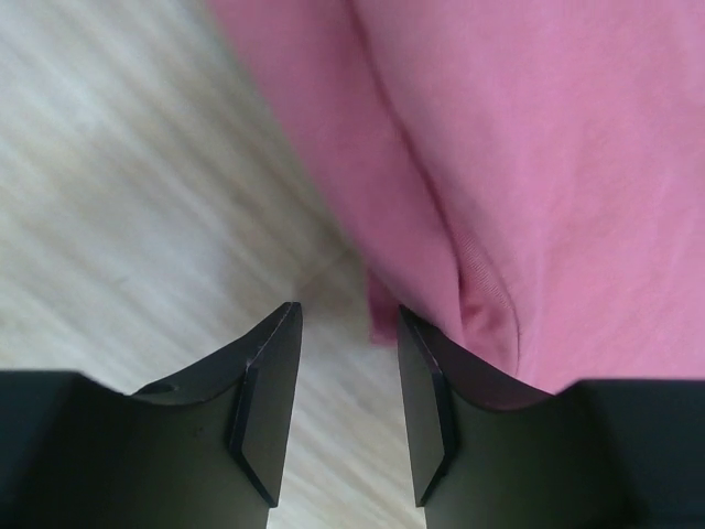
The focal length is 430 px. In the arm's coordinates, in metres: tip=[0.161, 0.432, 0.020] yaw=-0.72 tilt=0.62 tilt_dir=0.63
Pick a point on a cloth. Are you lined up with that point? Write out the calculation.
Cloth: pixel (505, 151)
Spot straight below the gripper: (343, 309)
Gap right in the picture ≈ 0.052 m
Gap up in the picture ≈ 0.056 m
Picture right, in the arm's axes = (cos(yaw), sin(yaw)) = (cos(-0.72), sin(-0.72)) = (0.752, -0.659)
Picture up, in the arm's axes = (-sin(yaw), cos(yaw)) = (0.659, 0.752)
Move = gap right · picture right + gap up · picture up = 0.052 · (0.752, -0.659) + 0.056 · (0.659, 0.752) = (0.076, 0.008) m
Goal = tip + move = (0.161, 0.432) + (0.076, 0.008) = (0.237, 0.440) m
Length of the move = √(0.076² + 0.008²) = 0.076 m
Lined up (within 0.02 m)? 0.076 ≥ 0.02, so no
